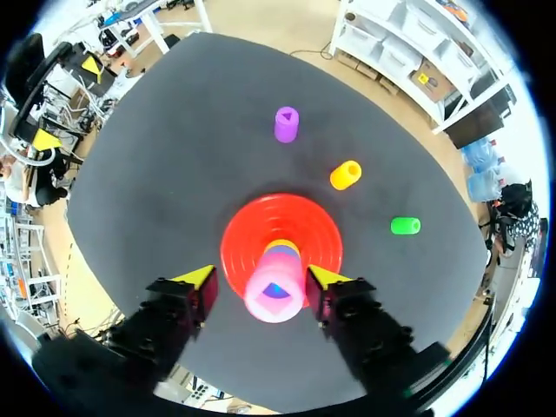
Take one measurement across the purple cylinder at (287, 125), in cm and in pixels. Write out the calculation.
Actual span ≈ 3.2 cm
Endpoints: (274, 125), (298, 125)
Span in pixels = 298 - 274 = 24 px
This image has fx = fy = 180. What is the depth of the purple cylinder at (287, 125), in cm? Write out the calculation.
Depth = focal length × actual span / span in pixels = 180 × 3.2 / 24 = 24.0 cm
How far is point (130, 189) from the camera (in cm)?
28.4
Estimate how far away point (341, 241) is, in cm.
25.8
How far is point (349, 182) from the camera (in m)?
0.226
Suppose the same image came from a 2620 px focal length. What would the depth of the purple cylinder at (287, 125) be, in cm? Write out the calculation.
Depth = focal length × actual span / span in pixels = 2620 × 3.2 / 24 = 349.3 cm
